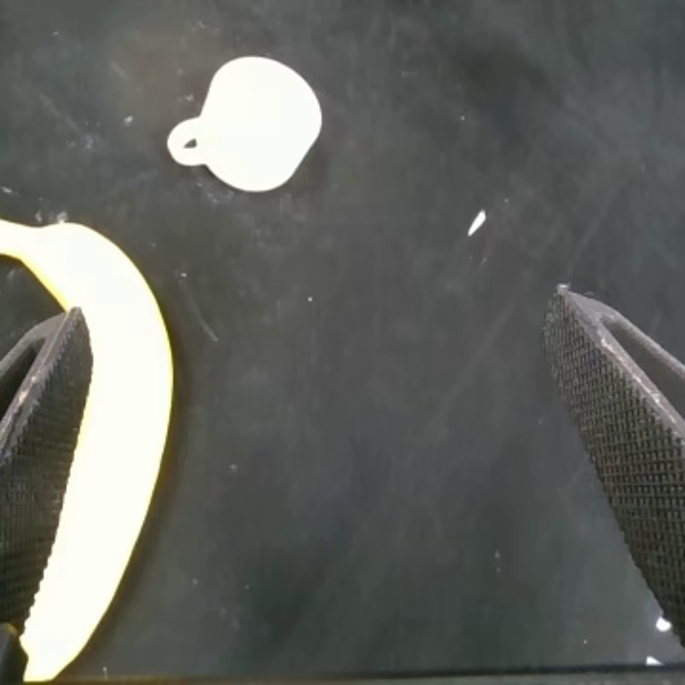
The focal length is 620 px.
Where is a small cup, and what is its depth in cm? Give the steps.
Pixel: (252, 134)
Edges: (216, 174), (294, 71)
Size in pixels = sqrt((294 - 216)^2 + (174 - 71)^2) = 129 px
Real size ≈ 6.4 cm
Distance from the camera = focal length * real size / size in pixels = 620 * 6.4 / 129 = 30.8 cm
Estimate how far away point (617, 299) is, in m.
0.38
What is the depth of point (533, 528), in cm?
30.5
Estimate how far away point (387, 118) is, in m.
0.36
